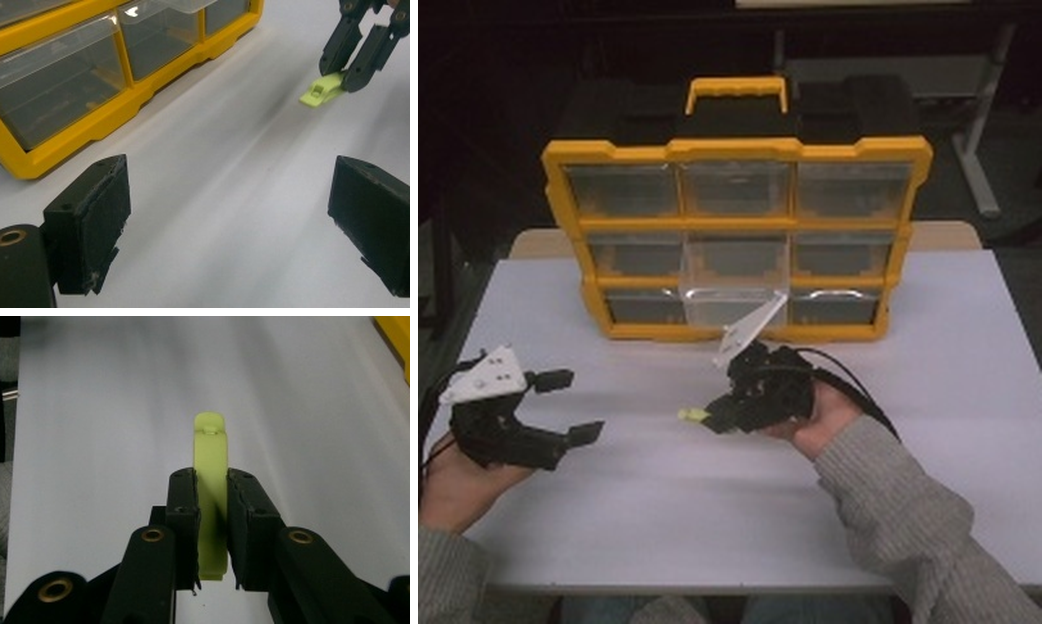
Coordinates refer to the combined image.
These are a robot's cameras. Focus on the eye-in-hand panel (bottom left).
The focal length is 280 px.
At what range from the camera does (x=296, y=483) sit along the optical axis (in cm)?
20.0

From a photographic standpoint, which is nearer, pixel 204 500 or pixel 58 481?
pixel 204 500

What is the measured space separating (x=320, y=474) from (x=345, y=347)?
4.87 inches

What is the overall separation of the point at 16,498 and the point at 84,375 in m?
0.123

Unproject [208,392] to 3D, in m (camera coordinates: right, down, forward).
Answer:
(0.002, -0.065, 0.235)

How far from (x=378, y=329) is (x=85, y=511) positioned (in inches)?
11.34

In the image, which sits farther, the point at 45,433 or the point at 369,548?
the point at 45,433

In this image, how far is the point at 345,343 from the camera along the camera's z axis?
24.9cm

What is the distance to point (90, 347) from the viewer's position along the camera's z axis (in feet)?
0.858

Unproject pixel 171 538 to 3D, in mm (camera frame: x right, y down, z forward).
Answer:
(-8, 16, 66)

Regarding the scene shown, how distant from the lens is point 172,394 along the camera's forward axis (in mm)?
235

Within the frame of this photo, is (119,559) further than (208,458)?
Yes

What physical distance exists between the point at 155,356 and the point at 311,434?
6.00 inches

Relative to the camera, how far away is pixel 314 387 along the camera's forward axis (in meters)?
0.232

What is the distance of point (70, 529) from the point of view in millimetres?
192

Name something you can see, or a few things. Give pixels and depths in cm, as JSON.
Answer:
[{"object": "small lime-green clip", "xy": [210, 470], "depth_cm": 9.3}]

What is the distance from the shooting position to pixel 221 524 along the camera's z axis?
9.1cm

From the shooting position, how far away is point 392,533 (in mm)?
184
